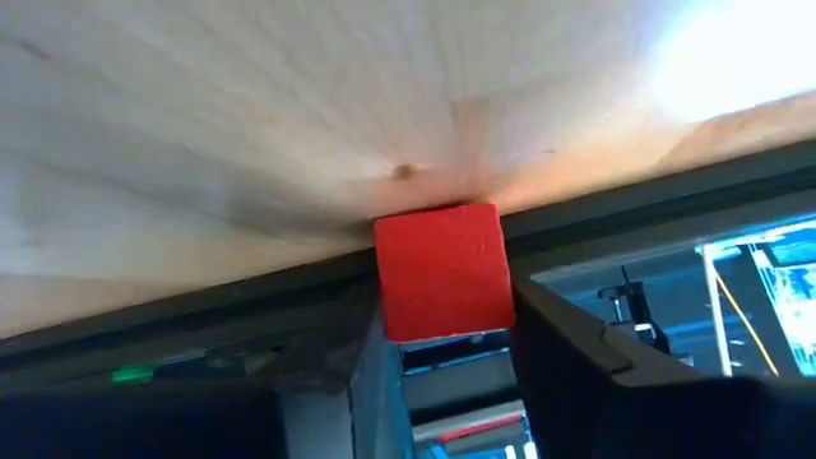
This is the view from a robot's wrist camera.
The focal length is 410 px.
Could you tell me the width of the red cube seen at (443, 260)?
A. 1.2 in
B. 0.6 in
A

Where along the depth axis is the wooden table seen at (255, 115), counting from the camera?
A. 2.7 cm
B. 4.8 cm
B

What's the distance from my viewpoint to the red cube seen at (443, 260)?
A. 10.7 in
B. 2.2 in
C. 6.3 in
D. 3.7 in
D

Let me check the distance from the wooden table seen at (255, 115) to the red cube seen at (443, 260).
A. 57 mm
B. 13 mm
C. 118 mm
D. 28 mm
A

